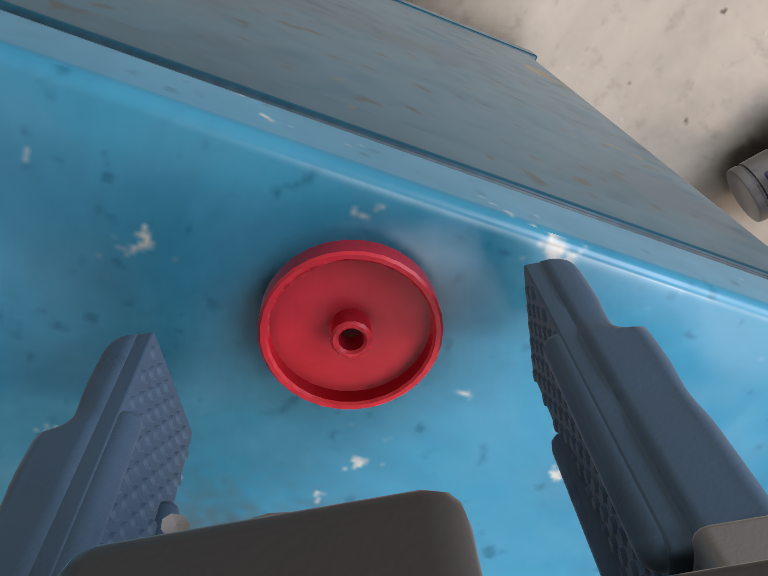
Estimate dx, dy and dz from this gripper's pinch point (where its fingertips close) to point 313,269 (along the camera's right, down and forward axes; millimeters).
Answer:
(-8, -18, 4)

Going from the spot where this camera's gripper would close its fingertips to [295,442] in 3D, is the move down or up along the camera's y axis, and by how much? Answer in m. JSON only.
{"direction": "down", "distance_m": 0.026}

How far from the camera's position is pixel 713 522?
85 millimetres

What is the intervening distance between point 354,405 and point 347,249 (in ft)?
0.133

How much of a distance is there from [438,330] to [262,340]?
0.130 feet

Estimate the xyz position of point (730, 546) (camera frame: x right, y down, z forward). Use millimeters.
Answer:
(38, 29, 81)

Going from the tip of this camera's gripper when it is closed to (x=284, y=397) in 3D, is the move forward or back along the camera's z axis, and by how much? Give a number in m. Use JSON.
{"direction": "forward", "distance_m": 0.022}

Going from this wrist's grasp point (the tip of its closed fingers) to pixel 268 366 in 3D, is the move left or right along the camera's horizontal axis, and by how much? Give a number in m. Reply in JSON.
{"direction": "left", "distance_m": 0.019}

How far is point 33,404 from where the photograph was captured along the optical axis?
17.6 cm

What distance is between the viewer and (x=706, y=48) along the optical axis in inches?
27.24

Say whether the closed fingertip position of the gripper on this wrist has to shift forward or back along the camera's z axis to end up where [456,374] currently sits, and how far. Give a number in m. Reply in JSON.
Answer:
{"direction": "forward", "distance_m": 0.022}

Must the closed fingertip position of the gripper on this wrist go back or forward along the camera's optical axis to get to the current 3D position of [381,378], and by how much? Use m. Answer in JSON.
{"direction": "forward", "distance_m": 0.019}

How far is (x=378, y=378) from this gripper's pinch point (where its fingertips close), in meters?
0.021

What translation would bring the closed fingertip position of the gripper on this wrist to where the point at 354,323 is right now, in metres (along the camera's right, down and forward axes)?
(0.001, -0.006, 0.003)

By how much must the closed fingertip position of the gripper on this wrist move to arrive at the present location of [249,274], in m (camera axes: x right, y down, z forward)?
(-0.023, -0.017, 0.006)

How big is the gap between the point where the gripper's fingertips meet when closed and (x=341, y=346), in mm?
7

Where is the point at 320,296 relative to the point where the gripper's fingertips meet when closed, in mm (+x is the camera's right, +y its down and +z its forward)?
(-7, -12, 7)

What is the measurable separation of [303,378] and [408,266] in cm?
4.0

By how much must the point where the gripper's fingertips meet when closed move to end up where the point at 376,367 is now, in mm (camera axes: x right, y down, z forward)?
(6, 5, 17)

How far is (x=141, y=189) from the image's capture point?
15.2 cm
